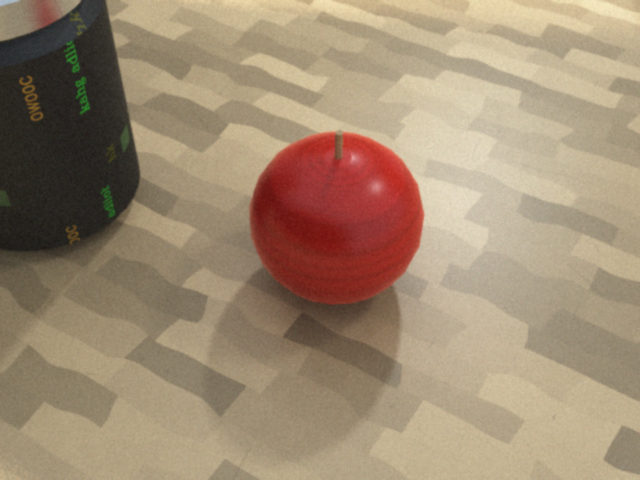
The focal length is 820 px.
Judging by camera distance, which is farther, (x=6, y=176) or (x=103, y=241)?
(x=103, y=241)

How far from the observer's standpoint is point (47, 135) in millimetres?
272

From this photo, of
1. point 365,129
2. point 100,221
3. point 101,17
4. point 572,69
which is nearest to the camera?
point 101,17

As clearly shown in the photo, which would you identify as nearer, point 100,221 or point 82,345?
point 82,345

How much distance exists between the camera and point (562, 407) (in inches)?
10.57

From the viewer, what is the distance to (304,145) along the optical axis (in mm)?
275

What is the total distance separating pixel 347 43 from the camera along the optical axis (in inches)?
16.22

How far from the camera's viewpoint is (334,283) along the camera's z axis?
0.876 ft

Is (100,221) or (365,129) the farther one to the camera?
(365,129)

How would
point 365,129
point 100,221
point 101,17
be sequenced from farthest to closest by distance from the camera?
point 365,129 > point 100,221 > point 101,17

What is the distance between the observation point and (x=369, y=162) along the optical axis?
26.8cm

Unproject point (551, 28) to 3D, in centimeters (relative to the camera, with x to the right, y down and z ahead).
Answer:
(11.9, -10.9, 42.3)

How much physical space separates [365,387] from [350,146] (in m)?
0.080

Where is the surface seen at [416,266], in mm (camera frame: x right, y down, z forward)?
(36, 10, 310)

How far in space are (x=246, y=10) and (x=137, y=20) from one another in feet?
0.186

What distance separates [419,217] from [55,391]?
0.134 metres

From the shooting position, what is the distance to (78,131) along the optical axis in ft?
0.918

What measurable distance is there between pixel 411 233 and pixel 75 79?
121mm

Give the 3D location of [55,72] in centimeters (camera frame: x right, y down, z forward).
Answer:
(-8.4, -5.3, 26.0)

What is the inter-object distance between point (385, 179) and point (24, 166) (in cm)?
12.1

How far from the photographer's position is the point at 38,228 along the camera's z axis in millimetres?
298

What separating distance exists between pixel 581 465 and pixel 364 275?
8.9 cm

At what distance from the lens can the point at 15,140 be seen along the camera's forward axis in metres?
0.269
